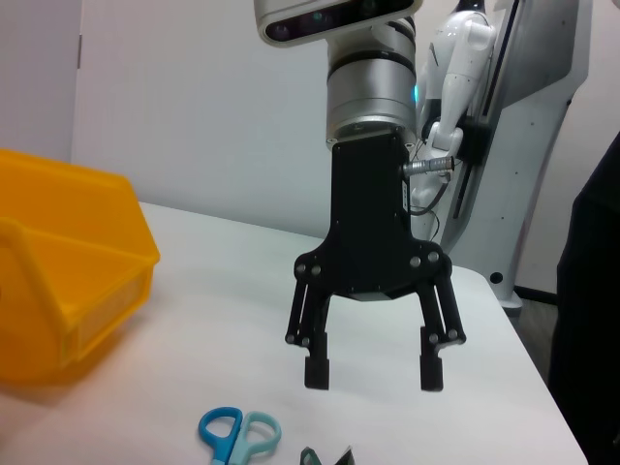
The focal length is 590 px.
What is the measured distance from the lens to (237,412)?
40.3 centimetres

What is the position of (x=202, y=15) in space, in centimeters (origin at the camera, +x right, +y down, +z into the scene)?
(-13.1, -28.7, 77.4)

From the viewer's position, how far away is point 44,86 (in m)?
0.739

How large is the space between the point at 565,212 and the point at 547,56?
3.108 feet

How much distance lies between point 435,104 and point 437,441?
1784 mm

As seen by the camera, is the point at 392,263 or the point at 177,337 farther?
the point at 177,337

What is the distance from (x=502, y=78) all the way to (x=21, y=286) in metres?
1.886

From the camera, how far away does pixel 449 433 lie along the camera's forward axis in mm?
438

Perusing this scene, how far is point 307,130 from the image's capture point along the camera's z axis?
2.633 feet

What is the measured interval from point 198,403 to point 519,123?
1.840 metres

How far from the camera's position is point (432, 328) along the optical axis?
0.344 metres

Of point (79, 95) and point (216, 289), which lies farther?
point (79, 95)

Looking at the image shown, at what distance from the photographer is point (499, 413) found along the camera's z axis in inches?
18.83

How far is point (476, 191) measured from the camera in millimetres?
2082

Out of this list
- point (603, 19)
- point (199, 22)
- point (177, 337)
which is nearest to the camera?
point (177, 337)

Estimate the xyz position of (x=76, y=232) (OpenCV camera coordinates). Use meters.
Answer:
(-0.187, -0.002, 0.488)

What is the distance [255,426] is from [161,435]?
61mm

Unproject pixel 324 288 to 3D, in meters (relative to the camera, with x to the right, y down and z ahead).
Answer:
(0.013, 0.033, 0.362)

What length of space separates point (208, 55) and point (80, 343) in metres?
0.507

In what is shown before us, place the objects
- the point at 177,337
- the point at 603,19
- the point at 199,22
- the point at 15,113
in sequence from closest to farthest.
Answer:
the point at 177,337 < the point at 15,113 < the point at 199,22 < the point at 603,19

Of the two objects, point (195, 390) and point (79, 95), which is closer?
point (195, 390)

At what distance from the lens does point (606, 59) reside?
8.014ft

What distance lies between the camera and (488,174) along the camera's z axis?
205.6 cm
